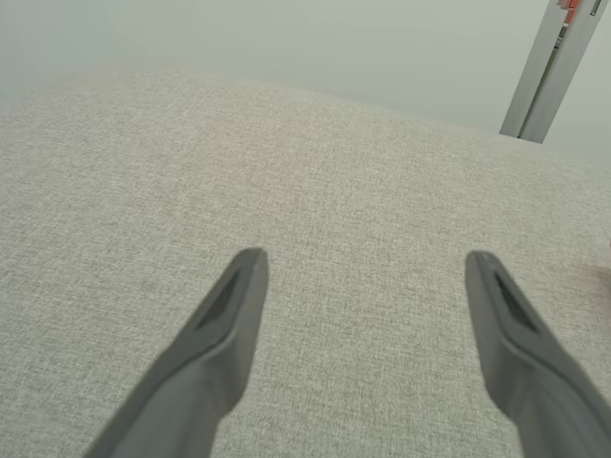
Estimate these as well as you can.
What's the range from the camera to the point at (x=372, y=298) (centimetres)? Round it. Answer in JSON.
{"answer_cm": 25}
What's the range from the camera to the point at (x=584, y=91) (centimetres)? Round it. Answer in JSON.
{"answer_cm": 72}
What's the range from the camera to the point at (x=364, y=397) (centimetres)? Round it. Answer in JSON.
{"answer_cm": 21}
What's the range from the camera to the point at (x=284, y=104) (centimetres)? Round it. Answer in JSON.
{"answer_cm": 45}
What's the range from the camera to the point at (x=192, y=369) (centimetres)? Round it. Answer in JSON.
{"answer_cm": 8}
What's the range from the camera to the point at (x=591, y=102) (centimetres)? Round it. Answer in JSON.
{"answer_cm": 73}
